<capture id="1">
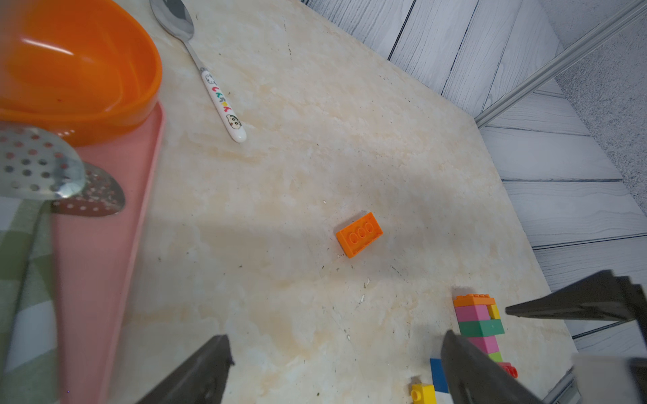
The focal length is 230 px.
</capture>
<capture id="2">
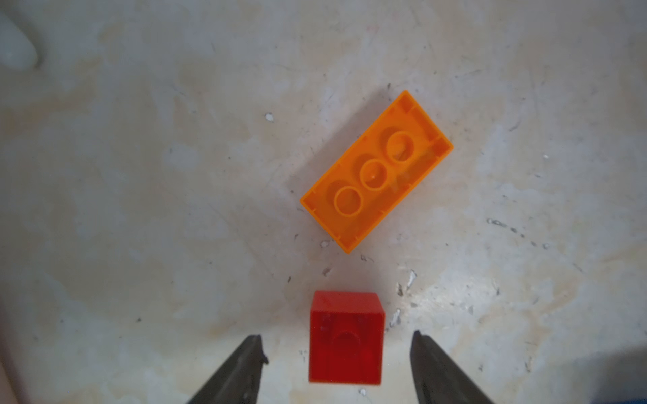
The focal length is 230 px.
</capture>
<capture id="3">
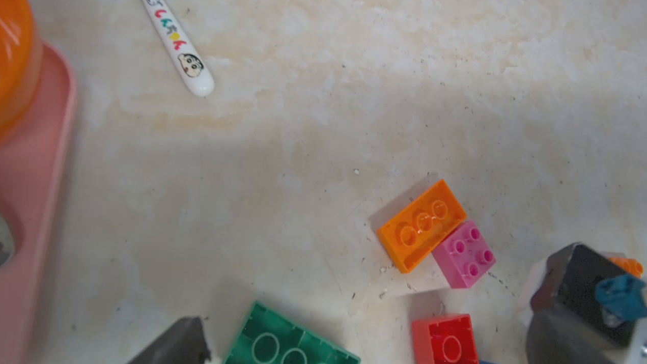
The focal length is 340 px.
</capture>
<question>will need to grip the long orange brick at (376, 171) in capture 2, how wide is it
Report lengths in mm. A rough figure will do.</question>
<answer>30</answer>
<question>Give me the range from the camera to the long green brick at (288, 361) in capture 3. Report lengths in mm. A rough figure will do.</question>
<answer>175</answer>
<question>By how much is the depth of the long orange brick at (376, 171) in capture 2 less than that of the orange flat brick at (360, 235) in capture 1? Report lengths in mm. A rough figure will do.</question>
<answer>175</answer>
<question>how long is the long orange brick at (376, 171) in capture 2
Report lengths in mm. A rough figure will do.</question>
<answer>61</answer>
